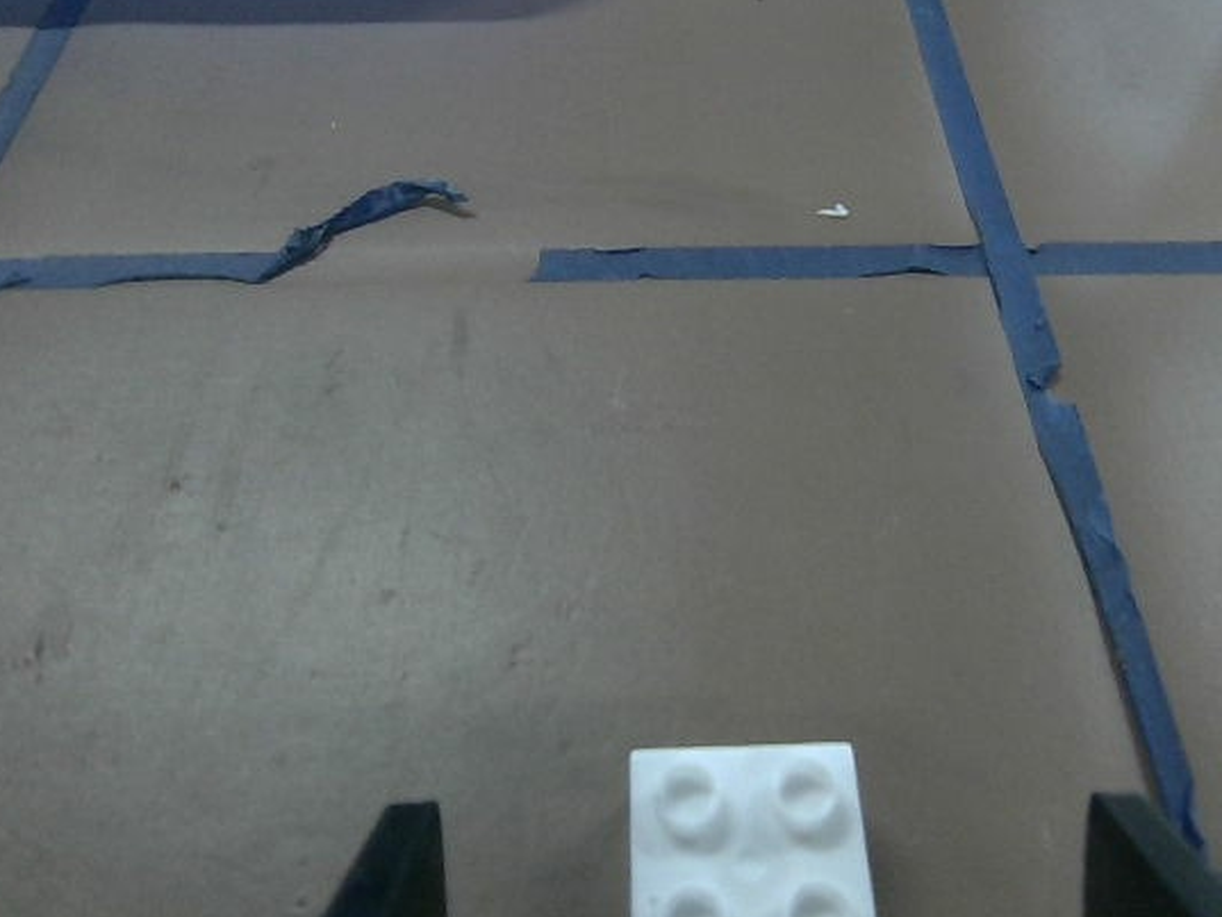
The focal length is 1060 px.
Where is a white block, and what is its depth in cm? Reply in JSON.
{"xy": [749, 852], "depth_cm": 14.1}
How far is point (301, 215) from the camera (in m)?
0.24
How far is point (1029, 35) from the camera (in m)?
0.29
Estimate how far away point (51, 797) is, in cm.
16.5
